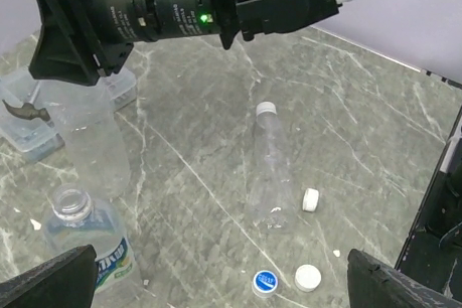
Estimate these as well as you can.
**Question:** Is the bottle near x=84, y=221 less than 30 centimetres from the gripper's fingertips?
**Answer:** Yes

